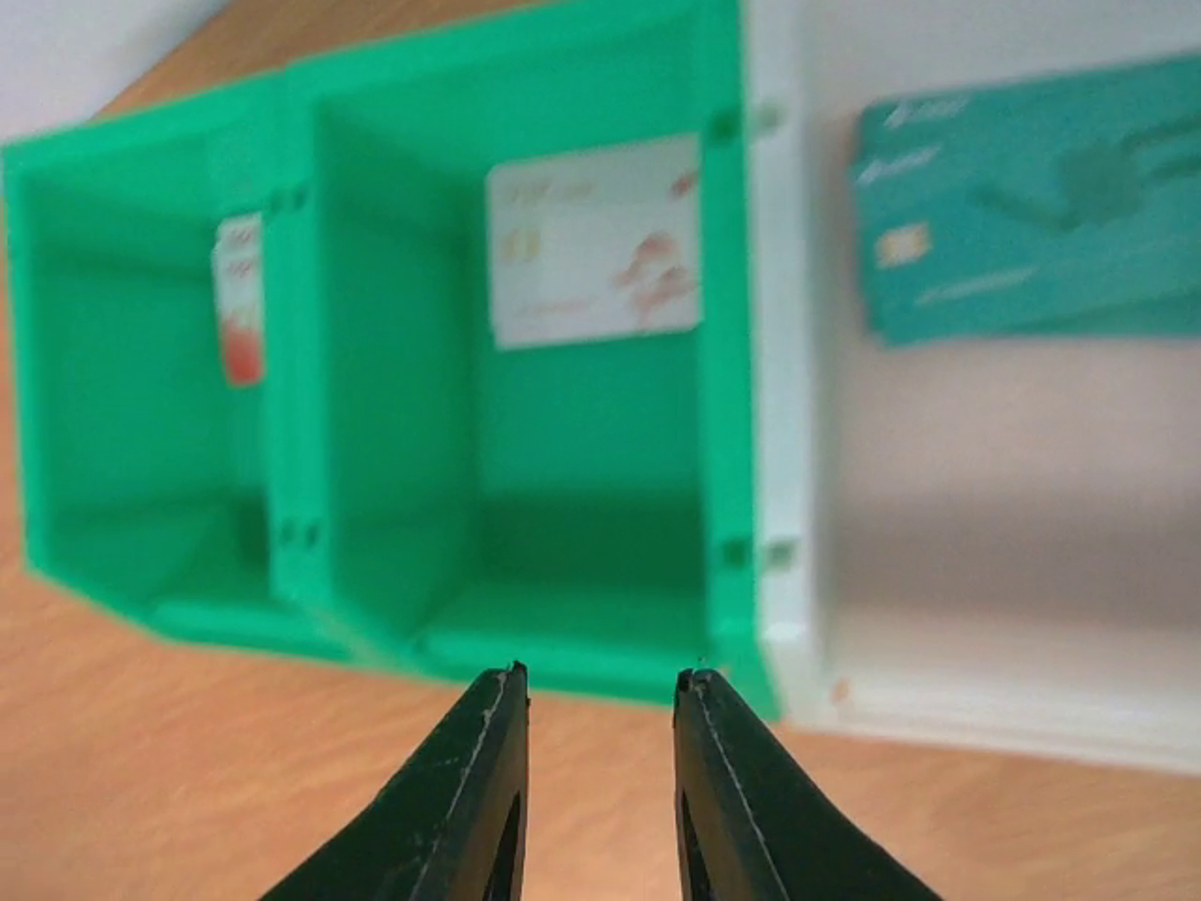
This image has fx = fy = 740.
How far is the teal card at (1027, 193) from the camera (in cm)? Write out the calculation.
Actual span ~ 6.4 cm
Opposite edges: (1024, 82), (1033, 335)
Span in the image = sqrt((1033 - 1024)**2 + (335 - 82)**2) = 253 px
Depth = focal length * actual span / span in the image = 740 * 6.4 / 253 = 18.7 cm
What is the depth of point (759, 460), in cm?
15.2
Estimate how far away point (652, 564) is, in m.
0.24
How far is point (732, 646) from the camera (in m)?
0.16
